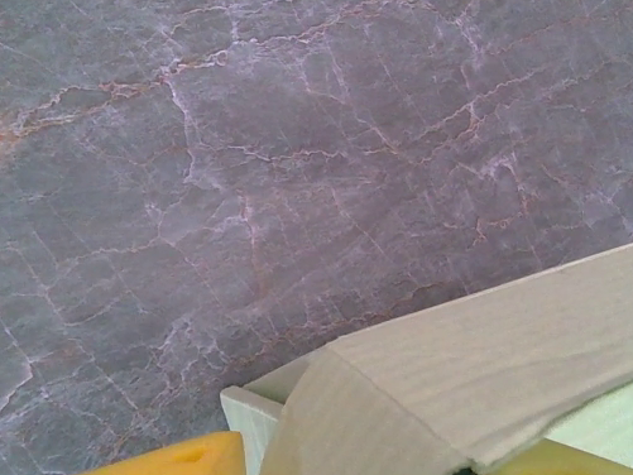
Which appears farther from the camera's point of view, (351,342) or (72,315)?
(72,315)

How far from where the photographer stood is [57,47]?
179 mm

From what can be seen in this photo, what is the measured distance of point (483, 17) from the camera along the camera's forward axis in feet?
0.83

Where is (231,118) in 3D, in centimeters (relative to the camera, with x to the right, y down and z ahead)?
(-3.3, -4.6, 19.7)

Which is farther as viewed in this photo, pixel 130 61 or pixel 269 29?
pixel 269 29

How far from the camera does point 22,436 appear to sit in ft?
0.51

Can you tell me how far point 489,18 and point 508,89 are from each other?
0.126 ft

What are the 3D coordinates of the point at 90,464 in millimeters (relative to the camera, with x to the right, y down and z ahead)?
(-73, 73, 160)

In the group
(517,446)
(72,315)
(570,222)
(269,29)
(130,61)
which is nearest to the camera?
(517,446)

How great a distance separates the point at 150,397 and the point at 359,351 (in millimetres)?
114

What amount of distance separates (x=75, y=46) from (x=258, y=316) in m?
0.12

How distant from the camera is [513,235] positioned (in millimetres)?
236

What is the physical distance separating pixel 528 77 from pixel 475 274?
11.2cm

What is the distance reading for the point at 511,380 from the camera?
7.3cm

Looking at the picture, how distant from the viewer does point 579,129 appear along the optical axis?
26.5 cm

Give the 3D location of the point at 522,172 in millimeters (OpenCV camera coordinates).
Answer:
(103, -32, 245)

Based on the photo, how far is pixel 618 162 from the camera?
10.68 inches

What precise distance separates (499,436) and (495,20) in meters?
0.25

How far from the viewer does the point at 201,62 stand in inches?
7.75

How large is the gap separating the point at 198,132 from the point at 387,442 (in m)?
0.15

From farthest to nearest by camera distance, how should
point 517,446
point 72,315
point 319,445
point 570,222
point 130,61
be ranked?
point 570,222 > point 130,61 > point 72,315 > point 319,445 > point 517,446

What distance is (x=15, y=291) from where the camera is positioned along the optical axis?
0.530 ft

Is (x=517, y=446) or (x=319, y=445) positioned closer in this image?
(x=517, y=446)
